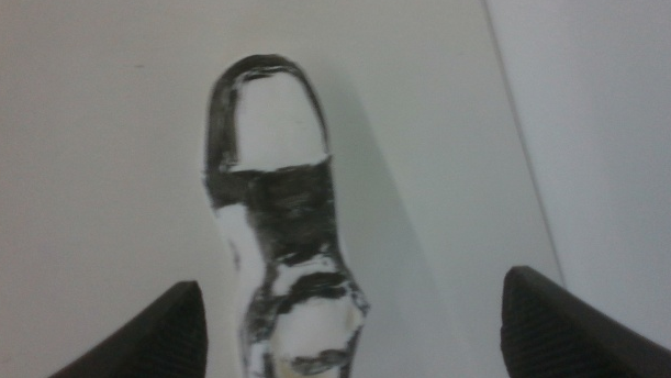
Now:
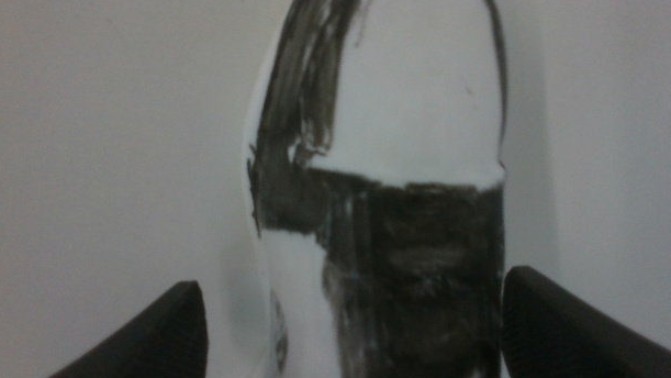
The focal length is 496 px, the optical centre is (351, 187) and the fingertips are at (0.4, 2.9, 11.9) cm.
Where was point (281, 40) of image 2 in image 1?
[208, 116]
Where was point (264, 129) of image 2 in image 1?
[207, 160]
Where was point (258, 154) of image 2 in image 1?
[207, 173]
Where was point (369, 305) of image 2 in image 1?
[269, 225]
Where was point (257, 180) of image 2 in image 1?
[209, 186]
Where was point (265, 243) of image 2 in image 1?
[220, 214]
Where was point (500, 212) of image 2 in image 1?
[327, 174]
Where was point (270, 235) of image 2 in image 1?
[220, 210]
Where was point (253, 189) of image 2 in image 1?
[208, 191]
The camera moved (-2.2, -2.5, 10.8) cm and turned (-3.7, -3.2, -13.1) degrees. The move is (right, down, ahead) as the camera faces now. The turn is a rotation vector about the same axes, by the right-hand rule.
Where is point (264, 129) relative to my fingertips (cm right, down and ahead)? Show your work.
Match in image 1: (207, 160)
Lens distortion: small
With the camera's turn undone = (207, 160) rotated by (3.7, 3.2, 13.1) degrees = (249, 100)
Disparity in y = 100 − 129 = -29 px
Pixels from centre = 100 − 187 = -87 px
Depth = (focal length × move down − pixels from centre × move ahead) ÷ disparity = (496 × (-2.5) − (-87) × 10.8) ÷ (-29) = (-1240 − (-939.6)) ÷ (-29) = -300.4 ÷ (-29) = 10.4 cm
Right of the camera = (x − centre x) × depth ÷ focal length = (264 − 351) × 10.4 ÷ 496 = -1.8 cm
Down from the camera = (y − centre y) × depth ÷ focal length = (129 − 187) × 10.4 ÷ 496 = -1.2 cm
From the fingertips = (right, down, depth) − fingertips = (-1.8, -1.2, 10.4) − (0.4, 2.9, 11.9) = (-2.2, -4.1, -1.5) cm
Would the fingertips close on that exact spot? no
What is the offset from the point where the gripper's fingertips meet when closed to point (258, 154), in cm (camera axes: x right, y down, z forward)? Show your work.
Match in image 1: (207, 173)
Lens distortion: small
With the camera's turn undone = (207, 173) rotated by (3.7, 3.2, 13.1) degrees = (246, 113)
Disparity in y = 113 − 154 = -41 px
Pixels from centre = 113 − 187 = -74 px
Depth = (focal length × move down − pixels from centre × move ahead) ÷ disparity = (496 × (-2.5) − (-74) × 10.8) ÷ (-41) = (-1240 − (-799.2)) ÷ (-41) = -440.8 ÷ (-41) = 10.8 cm
Right of the camera = (x − centre x) × depth ÷ focal length = (258 − 351) × 10.8 ÷ 496 = -2.0 cm
Down from the camera = (y − centre y) × depth ÷ focal length = (154 − 187) × 10.8 ÷ 496 = -0.7 cm
From the fingertips = (right, down, depth) − fingertips = (-2.0, -0.7, 10.8) − (0.4, 2.9, 11.9) = (-2.4, -3.6, -1.1) cm
Would the fingertips close on that exact spot? no
